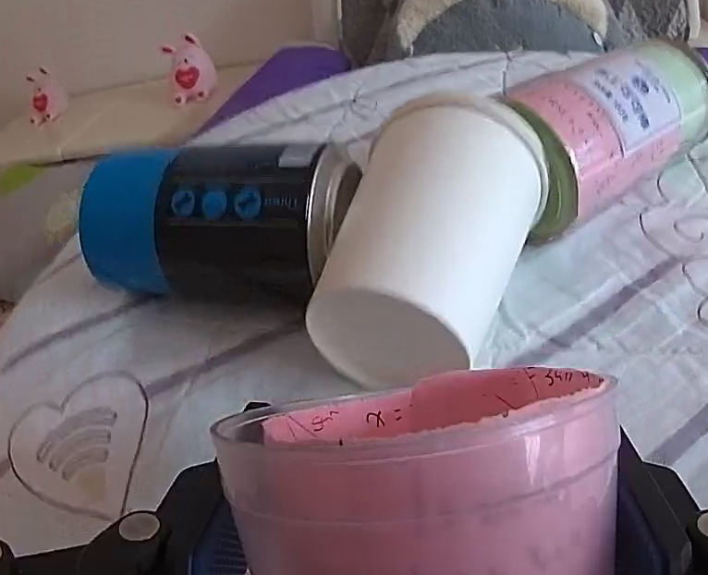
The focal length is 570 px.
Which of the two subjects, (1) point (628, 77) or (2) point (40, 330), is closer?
(1) point (628, 77)

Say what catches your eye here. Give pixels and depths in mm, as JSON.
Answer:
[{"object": "pink-and-green can", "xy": [621, 119], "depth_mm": 211}, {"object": "blue cap", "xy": [121, 222], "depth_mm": 215}, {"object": "white paper cup", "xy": [426, 250], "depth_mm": 166}, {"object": "nightstand", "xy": [95, 119], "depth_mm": 1296}]

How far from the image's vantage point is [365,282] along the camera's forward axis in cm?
15.8

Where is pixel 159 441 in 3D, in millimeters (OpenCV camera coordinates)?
(-69, 53, 186)

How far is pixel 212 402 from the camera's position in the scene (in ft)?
0.647

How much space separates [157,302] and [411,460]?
20.7 cm

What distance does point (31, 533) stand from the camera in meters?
0.161

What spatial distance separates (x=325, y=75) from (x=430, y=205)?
0.845m

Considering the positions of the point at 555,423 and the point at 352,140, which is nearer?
the point at 555,423

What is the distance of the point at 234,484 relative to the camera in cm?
7.6

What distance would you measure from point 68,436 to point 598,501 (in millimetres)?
188

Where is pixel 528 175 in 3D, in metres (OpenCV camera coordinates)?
(0.063, -0.041, 0.198)

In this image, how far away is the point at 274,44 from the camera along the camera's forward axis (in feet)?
4.305

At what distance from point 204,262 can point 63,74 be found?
1648 mm

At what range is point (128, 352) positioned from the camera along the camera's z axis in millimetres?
224

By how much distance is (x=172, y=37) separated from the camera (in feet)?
4.429

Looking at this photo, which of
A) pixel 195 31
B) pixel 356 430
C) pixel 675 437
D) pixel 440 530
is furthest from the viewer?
pixel 195 31

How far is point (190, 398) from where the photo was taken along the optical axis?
200 millimetres
